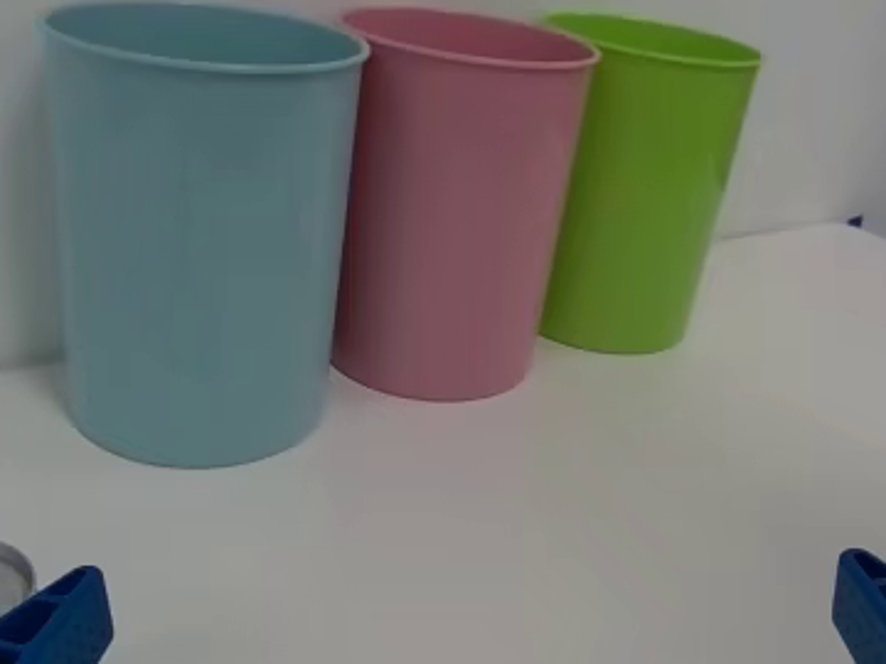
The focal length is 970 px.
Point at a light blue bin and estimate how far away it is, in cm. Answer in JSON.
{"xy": [203, 193], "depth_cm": 45.9}
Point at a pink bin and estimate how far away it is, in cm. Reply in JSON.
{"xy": [461, 158], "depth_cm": 55.3}
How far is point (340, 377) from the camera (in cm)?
63.8
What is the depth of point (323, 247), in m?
0.517
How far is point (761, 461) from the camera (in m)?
0.612
